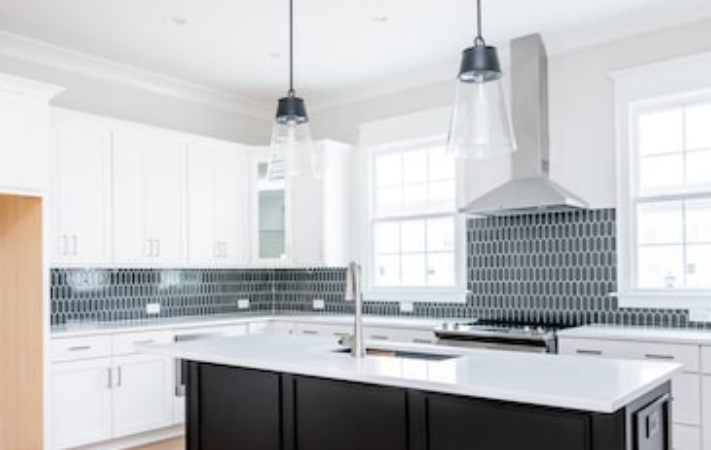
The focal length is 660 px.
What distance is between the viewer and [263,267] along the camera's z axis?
6.20m

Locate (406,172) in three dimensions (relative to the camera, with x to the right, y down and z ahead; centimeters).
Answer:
(43, -44, 584)

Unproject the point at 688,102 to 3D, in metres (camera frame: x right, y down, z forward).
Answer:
(2.12, -0.77, 4.46)

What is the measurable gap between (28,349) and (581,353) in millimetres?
3534

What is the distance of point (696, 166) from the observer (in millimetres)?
4434

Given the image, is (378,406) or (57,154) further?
(57,154)

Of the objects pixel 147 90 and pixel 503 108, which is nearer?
pixel 503 108

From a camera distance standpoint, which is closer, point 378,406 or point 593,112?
point 378,406

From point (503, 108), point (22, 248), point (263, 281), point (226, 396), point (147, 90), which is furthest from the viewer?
point (263, 281)

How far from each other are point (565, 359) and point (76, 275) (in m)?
3.67

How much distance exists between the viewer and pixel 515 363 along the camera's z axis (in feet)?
9.25

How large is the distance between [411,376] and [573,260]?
267cm

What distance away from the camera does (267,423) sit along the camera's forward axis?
3207 mm

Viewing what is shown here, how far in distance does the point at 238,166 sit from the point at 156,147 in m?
0.91

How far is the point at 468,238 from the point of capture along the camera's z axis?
5.37 metres

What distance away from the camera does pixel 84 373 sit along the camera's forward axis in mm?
4319

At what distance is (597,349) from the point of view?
13.3 feet

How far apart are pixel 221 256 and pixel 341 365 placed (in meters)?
3.15

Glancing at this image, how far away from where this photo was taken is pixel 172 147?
17.5ft

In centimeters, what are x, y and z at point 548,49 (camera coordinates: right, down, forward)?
(137, -124, 497)

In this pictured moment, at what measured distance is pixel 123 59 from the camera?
513 centimetres

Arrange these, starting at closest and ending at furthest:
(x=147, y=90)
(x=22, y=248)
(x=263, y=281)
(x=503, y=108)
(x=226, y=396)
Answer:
(x=503, y=108) < (x=226, y=396) < (x=22, y=248) < (x=147, y=90) < (x=263, y=281)

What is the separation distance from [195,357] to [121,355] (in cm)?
168
